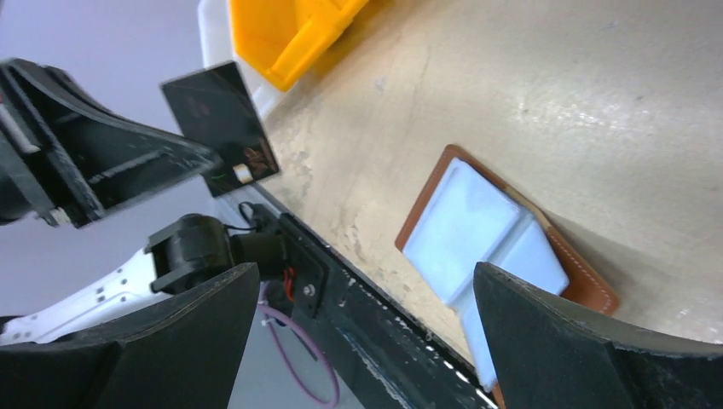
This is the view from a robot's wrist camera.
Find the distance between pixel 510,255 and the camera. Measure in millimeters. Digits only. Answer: 237
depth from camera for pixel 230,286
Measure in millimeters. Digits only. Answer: 117
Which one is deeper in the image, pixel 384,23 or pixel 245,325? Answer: pixel 384,23
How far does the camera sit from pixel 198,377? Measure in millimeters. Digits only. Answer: 95
